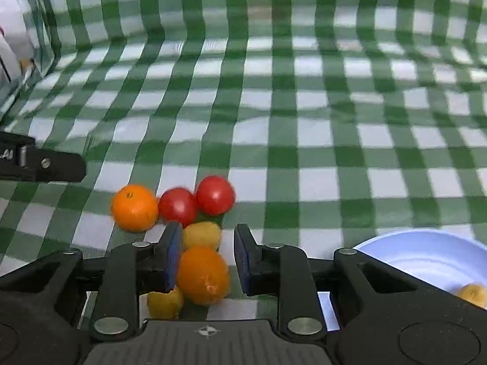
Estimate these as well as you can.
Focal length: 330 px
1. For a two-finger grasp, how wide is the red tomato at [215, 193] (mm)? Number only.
30
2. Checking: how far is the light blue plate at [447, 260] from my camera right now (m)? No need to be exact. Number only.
0.18
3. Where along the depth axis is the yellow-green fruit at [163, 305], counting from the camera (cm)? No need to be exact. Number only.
19
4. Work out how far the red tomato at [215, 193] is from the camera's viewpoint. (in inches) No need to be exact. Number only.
10
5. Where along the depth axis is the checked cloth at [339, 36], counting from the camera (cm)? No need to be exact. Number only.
42
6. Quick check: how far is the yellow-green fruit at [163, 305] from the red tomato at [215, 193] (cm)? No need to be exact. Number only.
10
